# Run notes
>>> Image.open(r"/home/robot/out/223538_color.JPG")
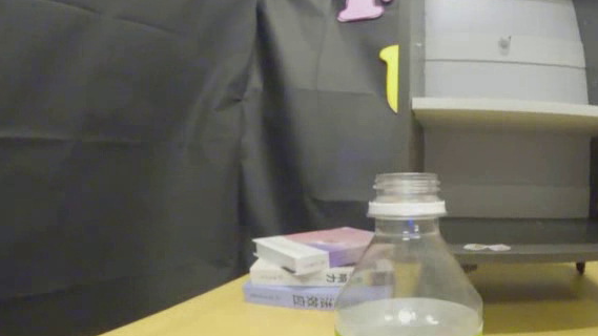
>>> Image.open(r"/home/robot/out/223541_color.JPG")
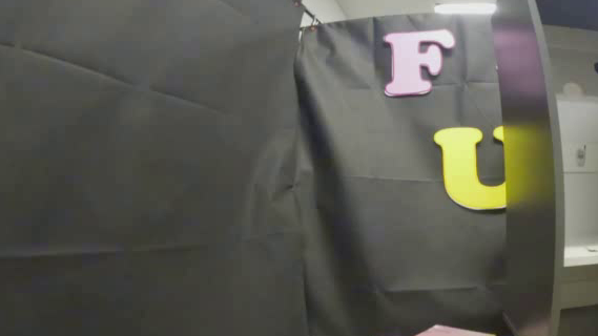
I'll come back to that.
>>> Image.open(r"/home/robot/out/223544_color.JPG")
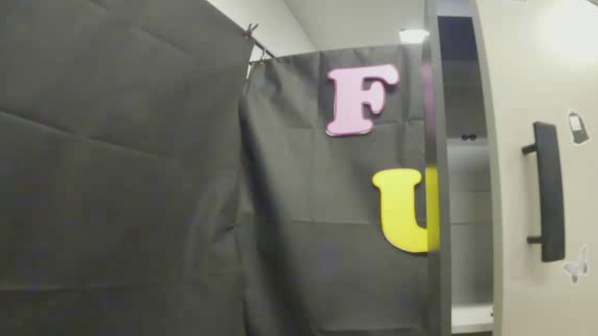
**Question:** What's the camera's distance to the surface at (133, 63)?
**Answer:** 94.1 centimeters

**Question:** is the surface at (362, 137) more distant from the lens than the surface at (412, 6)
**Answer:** no

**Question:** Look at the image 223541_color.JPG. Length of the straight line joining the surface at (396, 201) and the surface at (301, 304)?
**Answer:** 53.4 centimeters

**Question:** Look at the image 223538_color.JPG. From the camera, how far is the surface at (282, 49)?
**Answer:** 128.5 centimeters

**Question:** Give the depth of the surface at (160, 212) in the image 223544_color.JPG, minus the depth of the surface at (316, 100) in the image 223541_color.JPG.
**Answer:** -33.3 centimeters

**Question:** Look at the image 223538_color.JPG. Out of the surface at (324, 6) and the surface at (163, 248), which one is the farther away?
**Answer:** the surface at (324, 6)

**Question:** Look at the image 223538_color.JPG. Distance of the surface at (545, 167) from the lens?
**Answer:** 55.4 centimeters

